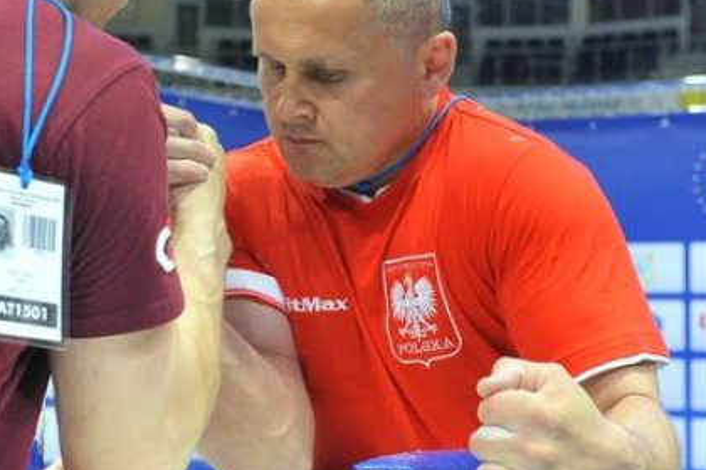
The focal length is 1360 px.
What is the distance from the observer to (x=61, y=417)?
1.08 m

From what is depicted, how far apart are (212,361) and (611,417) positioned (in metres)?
0.45

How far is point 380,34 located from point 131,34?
1404cm

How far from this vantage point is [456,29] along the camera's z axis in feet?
53.6

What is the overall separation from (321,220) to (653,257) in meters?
3.68

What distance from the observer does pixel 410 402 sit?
1723 millimetres

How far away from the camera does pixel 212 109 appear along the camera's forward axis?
5027 millimetres

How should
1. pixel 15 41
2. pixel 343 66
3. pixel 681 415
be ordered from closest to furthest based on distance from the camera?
pixel 15 41 < pixel 343 66 < pixel 681 415

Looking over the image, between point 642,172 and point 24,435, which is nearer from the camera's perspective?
point 24,435

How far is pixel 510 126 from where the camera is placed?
1.81 meters

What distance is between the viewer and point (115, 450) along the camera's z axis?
108cm

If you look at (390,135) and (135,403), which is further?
(390,135)

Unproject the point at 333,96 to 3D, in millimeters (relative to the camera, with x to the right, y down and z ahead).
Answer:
(-25, -176, 1722)

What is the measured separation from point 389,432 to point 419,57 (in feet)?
1.59

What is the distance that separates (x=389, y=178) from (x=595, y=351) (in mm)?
446

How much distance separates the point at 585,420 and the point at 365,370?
729mm

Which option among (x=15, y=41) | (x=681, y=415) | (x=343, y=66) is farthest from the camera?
(x=681, y=415)

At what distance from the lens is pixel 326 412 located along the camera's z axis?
1.75 metres

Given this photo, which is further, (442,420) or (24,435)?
(442,420)

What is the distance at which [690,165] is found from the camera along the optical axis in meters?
5.25

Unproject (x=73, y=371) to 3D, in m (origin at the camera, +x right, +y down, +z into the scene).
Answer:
(-0.22, 0.11, 1.05)

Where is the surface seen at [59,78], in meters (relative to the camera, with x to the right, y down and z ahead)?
(-0.22, -0.12, 0.99)

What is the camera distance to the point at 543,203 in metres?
1.59
